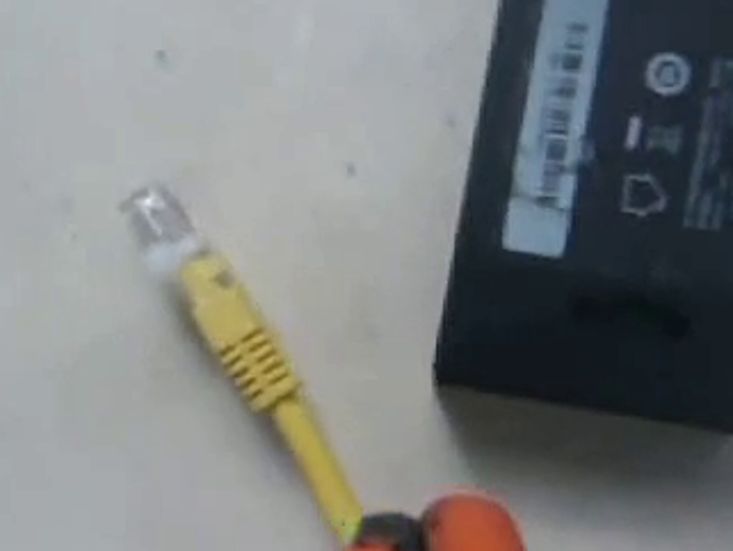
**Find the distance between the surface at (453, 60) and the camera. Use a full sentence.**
In this image, the depth of the surface at (453, 60) is roughly 191 mm.

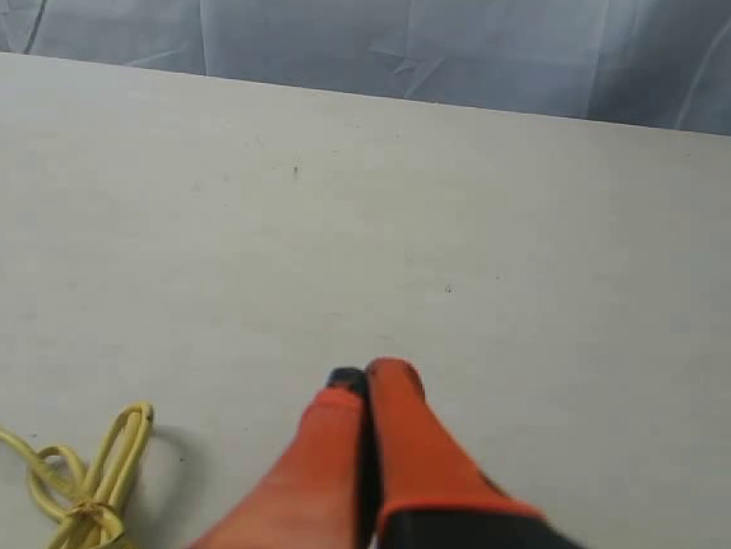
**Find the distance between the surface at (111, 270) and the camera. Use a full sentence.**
In this image, the depth of the surface at (111, 270) is roughly 399 mm.

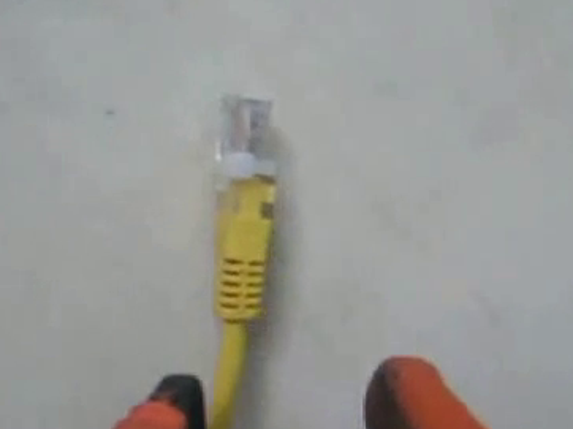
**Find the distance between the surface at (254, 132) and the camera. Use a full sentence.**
In this image, the depth of the surface at (254, 132) is roughly 150 mm.

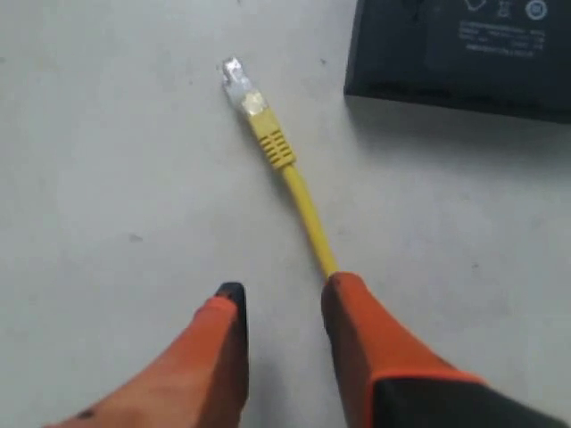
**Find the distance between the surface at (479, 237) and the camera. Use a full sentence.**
In this image, the depth of the surface at (479, 237) is roughly 156 mm.

